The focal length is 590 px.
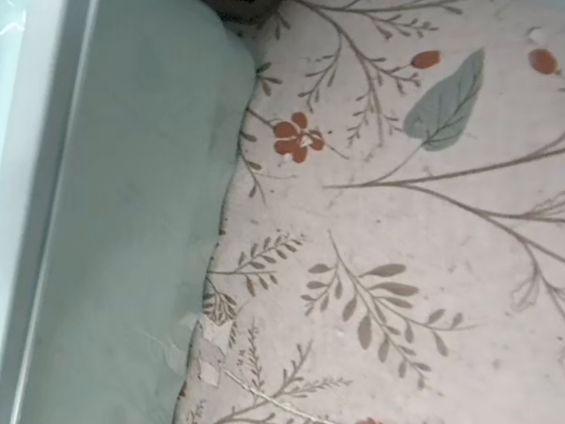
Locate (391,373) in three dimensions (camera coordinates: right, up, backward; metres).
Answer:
(0.034, -0.053, -0.248)

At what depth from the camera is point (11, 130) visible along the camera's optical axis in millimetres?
125

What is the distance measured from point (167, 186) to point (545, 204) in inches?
4.47

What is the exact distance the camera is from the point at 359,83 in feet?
0.82

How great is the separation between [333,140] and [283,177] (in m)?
0.02

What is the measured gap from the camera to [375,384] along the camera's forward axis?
0.819 feet

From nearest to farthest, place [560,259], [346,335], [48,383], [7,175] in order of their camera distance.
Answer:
[7,175], [48,383], [560,259], [346,335]

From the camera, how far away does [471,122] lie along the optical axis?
0.773ft

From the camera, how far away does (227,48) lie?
0.23 meters

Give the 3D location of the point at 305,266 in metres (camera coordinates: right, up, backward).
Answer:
(0.006, -0.020, -0.259)

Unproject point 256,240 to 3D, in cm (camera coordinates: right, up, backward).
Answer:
(-1.2, -1.1, -26.7)

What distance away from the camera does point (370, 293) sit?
249 millimetres

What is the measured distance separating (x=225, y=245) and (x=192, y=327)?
3.6 centimetres

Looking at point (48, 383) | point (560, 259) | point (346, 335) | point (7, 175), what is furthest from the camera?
point (346, 335)

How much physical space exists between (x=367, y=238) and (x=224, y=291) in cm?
6.3

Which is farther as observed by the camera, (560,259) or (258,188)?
(258,188)

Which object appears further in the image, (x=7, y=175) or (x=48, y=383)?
(x=48, y=383)

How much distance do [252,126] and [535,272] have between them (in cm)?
10.4

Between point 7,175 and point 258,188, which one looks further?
point 258,188

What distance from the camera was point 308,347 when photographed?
0.26 metres

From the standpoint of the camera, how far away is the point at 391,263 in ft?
0.81

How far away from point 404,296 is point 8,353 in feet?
0.50

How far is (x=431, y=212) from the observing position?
0.791ft
